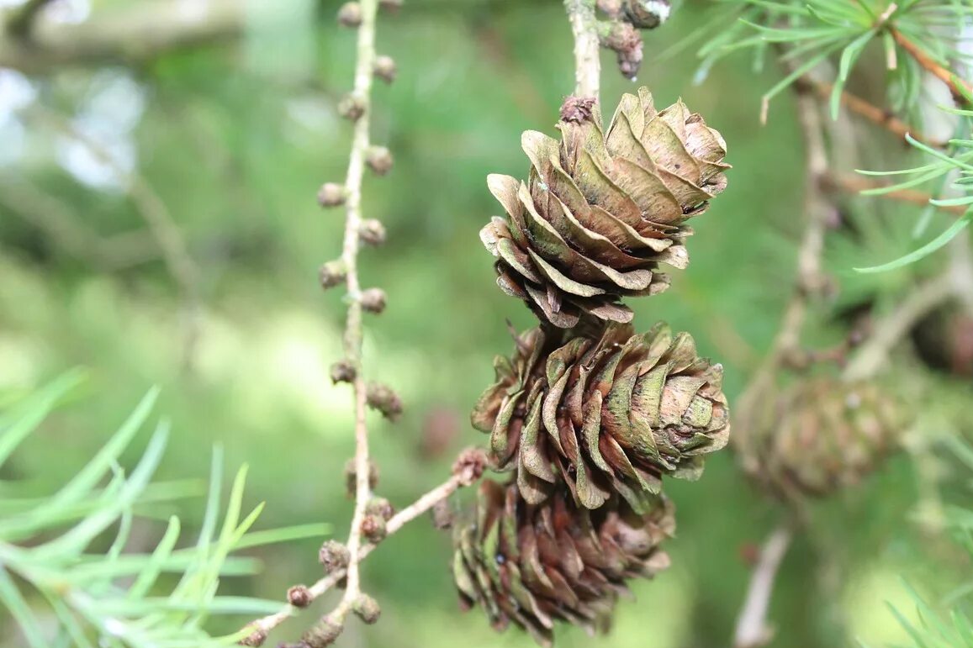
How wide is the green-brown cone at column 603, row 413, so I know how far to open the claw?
1.8 centimeters
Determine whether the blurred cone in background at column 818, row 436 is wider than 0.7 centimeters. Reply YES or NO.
YES
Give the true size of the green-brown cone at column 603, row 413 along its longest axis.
2.7 centimeters
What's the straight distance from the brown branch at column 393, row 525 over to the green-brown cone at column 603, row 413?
2.5 centimeters
